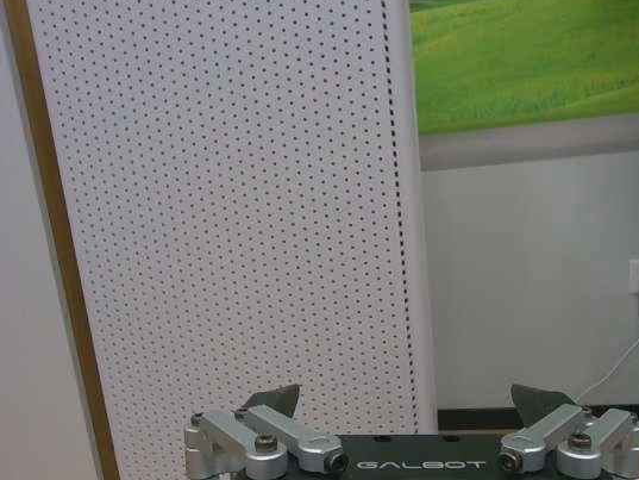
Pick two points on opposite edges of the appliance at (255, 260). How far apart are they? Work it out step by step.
Physical span ≈ 54.9 cm
Edges: (80, 274), (425, 247)
Span in the image = √((425 - 80)² + (274 - 247)²) = 346 px
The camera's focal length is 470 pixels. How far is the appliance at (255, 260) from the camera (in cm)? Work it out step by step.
Distance from the camera = focal length × physical span / span in the image = 470 × 54.9 / 346 = 74.6 cm
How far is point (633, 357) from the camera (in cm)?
117.2
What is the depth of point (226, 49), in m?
0.642
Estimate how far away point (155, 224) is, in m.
0.708
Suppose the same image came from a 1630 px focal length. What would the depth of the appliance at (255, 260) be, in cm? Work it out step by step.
Distance from the camera = focal length × physical span / span in the image = 1630 × 54.9 / 346 = 258.6 cm
